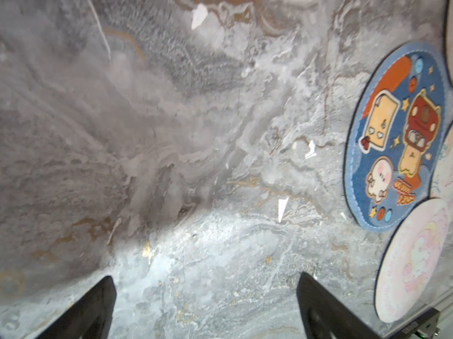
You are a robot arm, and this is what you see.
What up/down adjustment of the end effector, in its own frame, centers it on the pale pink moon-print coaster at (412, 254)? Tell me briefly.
It's 0.125 m down.

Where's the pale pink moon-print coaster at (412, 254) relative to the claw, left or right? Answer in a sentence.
To center on the pale pink moon-print coaster at (412, 254), the arm must translate right.

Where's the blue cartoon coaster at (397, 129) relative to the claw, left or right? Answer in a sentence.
To center on the blue cartoon coaster at (397, 129), the arm must translate right.

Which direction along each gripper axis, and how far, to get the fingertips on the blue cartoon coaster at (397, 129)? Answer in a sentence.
It's 0.190 m right, 0.038 m up and 0.125 m forward in the gripper's frame.

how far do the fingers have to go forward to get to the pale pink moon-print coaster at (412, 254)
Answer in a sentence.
The approach depth from the fingertips to the pale pink moon-print coaster at (412, 254) is about 0.123 m.

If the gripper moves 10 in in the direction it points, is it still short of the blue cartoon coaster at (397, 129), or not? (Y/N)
N

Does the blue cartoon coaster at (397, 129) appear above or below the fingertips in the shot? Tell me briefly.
The blue cartoon coaster at (397, 129) appears above the fingertips in the shot.

